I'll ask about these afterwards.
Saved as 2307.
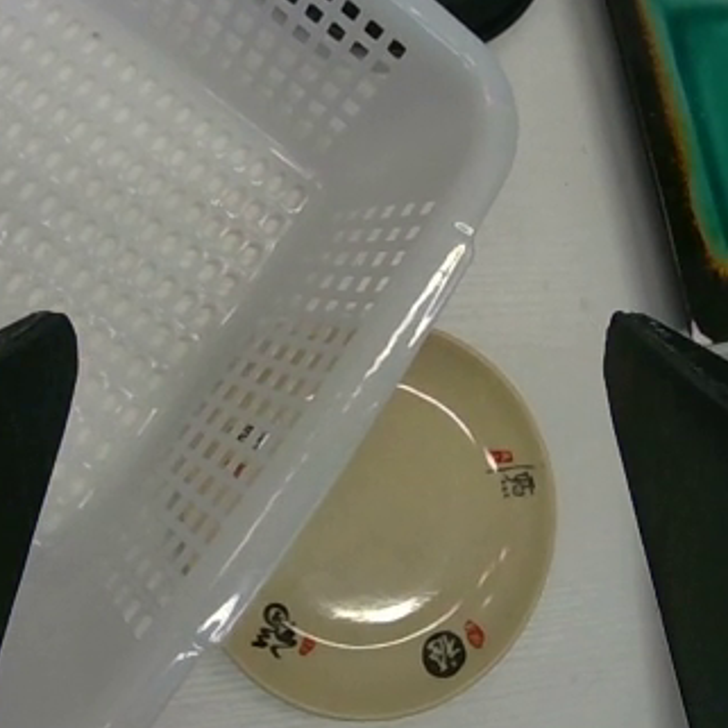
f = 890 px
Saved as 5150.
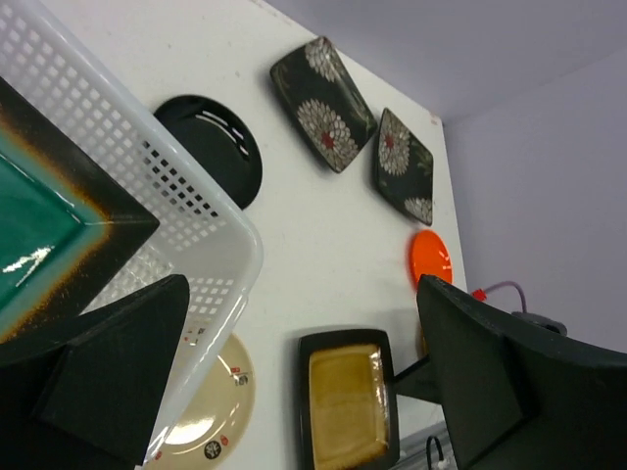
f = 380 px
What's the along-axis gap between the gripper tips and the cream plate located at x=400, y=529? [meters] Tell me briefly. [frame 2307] 0.051 metres along the approach axis.
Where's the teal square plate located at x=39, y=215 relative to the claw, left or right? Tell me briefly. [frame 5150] Left for the teal square plate located at x=39, y=215.
